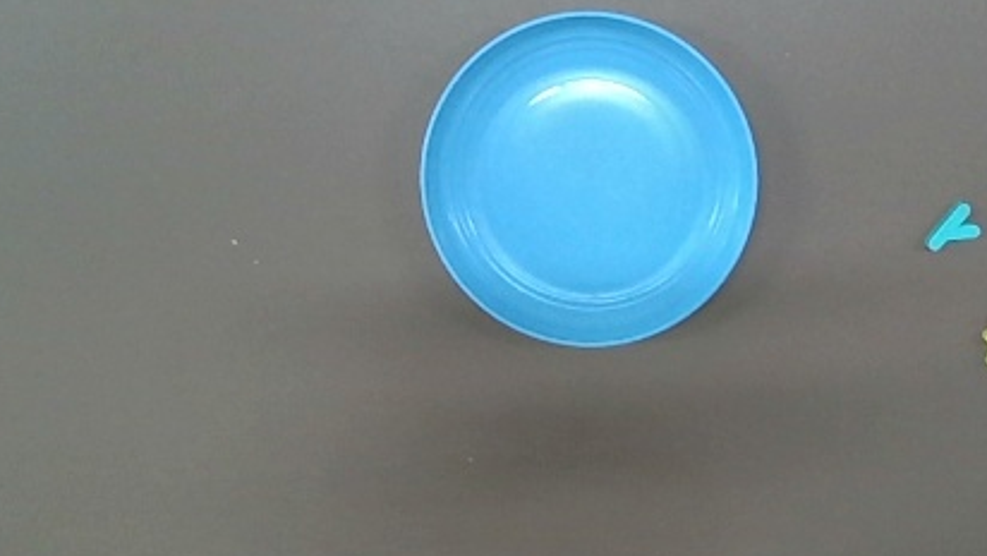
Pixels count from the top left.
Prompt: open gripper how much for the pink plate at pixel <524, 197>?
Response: There isn't a pink plate in this view.

